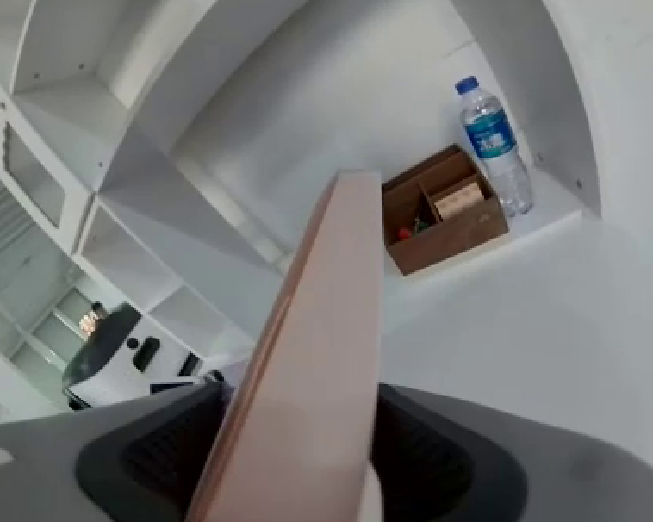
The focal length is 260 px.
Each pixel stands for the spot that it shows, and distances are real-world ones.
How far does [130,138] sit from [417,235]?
1.627 ft

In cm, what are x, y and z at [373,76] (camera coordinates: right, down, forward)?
(9.8, -36.2, 45.1)

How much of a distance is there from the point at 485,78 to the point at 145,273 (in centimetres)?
96.0

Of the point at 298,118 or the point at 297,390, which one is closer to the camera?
the point at 297,390

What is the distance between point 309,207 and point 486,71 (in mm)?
503

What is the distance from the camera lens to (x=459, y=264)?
41.2 centimetres

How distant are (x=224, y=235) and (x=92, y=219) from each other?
0.31 metres

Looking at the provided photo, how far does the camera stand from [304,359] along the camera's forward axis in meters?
0.09

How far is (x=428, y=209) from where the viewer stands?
1.529 ft

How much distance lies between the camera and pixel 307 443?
0.215ft

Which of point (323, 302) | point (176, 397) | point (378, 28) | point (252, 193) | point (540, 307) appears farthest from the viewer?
point (252, 193)

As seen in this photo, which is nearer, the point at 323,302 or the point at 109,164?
the point at 323,302

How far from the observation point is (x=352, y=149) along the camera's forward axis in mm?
557

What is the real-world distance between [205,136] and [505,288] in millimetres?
706

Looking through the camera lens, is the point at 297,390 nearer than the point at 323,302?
Yes

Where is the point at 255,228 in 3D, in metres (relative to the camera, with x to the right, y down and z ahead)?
(-0.209, -0.098, 0.751)

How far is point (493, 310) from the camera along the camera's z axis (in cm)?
32.8

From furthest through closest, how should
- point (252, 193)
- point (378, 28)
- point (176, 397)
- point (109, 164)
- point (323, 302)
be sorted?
point (252, 193) → point (378, 28) → point (109, 164) → point (323, 302) → point (176, 397)

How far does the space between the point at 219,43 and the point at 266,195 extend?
403 millimetres

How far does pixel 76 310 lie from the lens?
12.800ft

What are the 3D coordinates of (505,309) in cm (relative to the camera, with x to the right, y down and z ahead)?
(24.2, 6.4, 31.7)

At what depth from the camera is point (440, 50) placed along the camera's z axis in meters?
0.40

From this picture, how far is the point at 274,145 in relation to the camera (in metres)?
0.58
